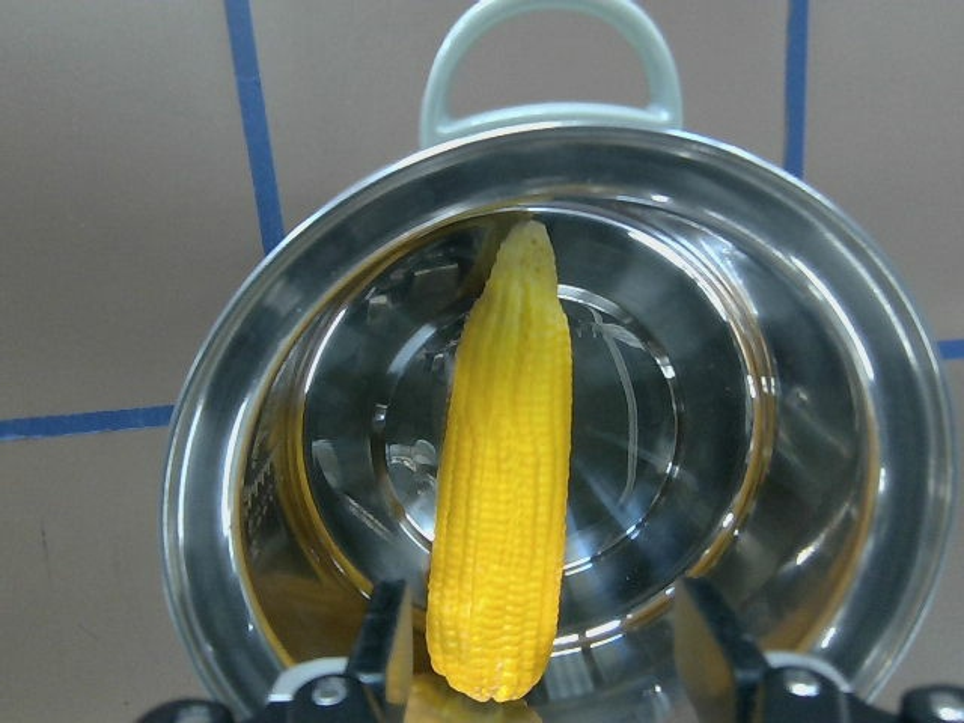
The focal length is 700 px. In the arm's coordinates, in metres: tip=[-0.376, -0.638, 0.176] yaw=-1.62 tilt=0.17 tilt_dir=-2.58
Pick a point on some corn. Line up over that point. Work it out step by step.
Corn: at (503, 470)
Going straight down, the gripper lands at: (497, 468)
Error right in the image: about 0.002 m
Error up in the image: about -0.001 m
Image right, in the arm's axes = (cos(yaw), sin(yaw)) = (cos(-1.62), sin(-1.62)) = (-0.049, -0.999)
Image up, in the arm's axes = (-sin(yaw), cos(yaw)) = (0.999, -0.049)
Move = error right * image right + error up * image up = 0.002 * (-0.049, -0.999) + (-0.001) * (0.999, -0.049) = (-0.001, -0.002) m
Goal = tip + move = (-0.376, -0.638) + (-0.001, -0.002) = (-0.377, -0.640) m
Length of the move = sqrt((-0.001)^2 + (-0.002)^2) = 0.002 m
Lined up before moving (within 0.02 m)? 0.002 < 0.02, so yes
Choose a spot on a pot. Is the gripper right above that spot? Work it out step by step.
Pot: at (764, 452)
Going straight down, the gripper lands at: (497, 468)
Error right in the image: about 0.110 m
Error up in the image: about -0.008 m, ignoring height (the point only appears above the landing spot because of the viewpoint)
Image right, in the arm's axes = (cos(yaw), sin(yaw)) = (cos(-1.62), sin(-1.62)) = (-0.049, -0.999)
Image up, in the arm's axes = (-sin(yaw), cos(yaw)) = (0.999, -0.049)
Move = error right * image right + error up * image up = 0.110 * (-0.049, -0.999) + (-0.008) * (0.999, -0.049) = (-0.013, -0.109) m
Goal = tip + move = (-0.376, -0.638) + (-0.013, -0.109) = (-0.389, -0.747) m
Length of the move = sqrt((-0.013)^2 + (-0.109)^2) = 0.110 m
Lined up (within 0.02 m)? 0.110 >= 0.02, so no
